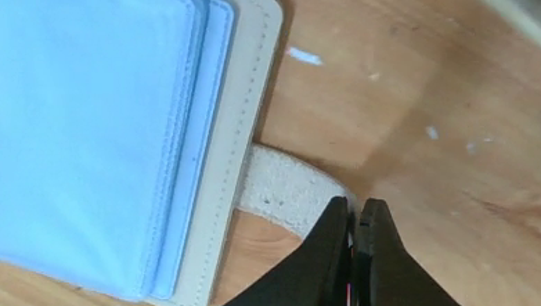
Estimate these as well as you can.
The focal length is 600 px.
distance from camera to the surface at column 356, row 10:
14.2 cm
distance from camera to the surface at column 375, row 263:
9.7 cm
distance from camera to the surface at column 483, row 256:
16.3 cm
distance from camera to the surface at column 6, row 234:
19.5 cm
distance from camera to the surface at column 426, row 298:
8.2 cm
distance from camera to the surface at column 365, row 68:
14.7 cm
